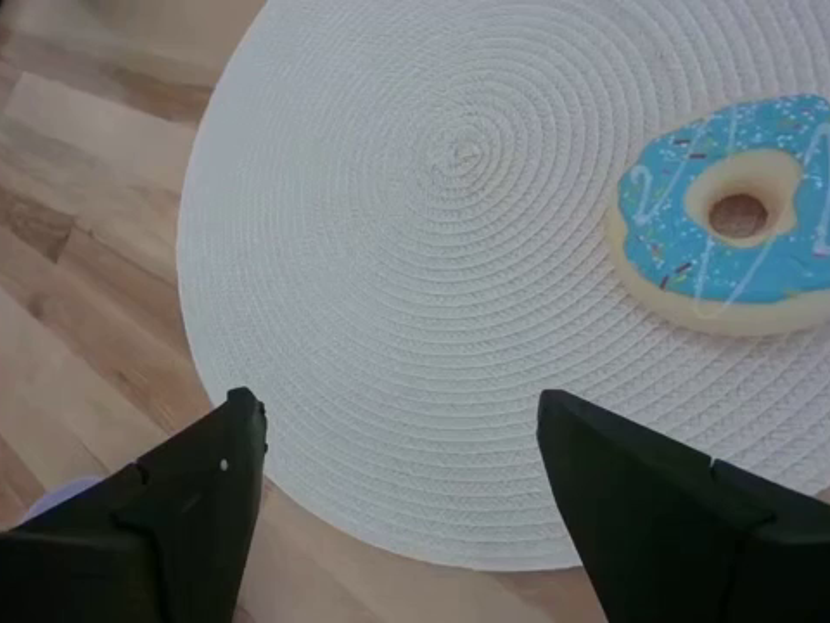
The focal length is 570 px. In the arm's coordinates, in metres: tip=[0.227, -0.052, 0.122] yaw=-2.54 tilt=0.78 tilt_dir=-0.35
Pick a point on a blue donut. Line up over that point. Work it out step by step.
Blue donut: at (754, 208)
Where the gripper would land: (549, 433)
Error right in the image ≈ 0.078 m
Error up in the image ≈ 0.074 m
Image right, in the arm's axes = (cos(yaw), sin(yaw)) = (cos(-2.54), sin(-2.54)) = (-0.824, -0.566)
Image up, in the arm's axes = (-sin(yaw), cos(yaw)) = (0.566, -0.824)
Move = error right × image right + error up × image up = 0.078 × (-0.824, -0.566) + 0.074 × (0.566, -0.824) = (-0.022, -0.105) m
Goal = tip + move = (0.227, -0.052) + (-0.022, -0.105) = (0.205, -0.157) m
Distance to move = √((-0.022)² + (-0.105)²) = 0.107 m
Lined up before the move (within 0.02 m)? 0.107 ≥ 0.02, so no
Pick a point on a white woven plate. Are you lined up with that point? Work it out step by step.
White woven plate: at (452, 208)
Where the gripper would land: (549, 433)
Error right in the image ≈ -0.035 m
Error up in the image ≈ 0.103 m
Image right, in the arm's axes = (cos(yaw), sin(yaw)) = (cos(-2.54), sin(-2.54)) = (-0.824, -0.566)
Image up, in the arm's axes = (-sin(yaw), cos(yaw)) = (0.566, -0.824)
Move = error right × image right + error up × image up = -0.035 × (-0.824, -0.566) + 0.103 × (0.566, -0.824) = (0.087, -0.065) m
Goal = tip + move = (0.227, -0.052) + (0.087, -0.065) = (0.314, -0.117) m
Distance to move = √(0.087² + (-0.065)²) = 0.109 m
Lined up (within 0.02 m)? 0.109 ≥ 0.02, so no
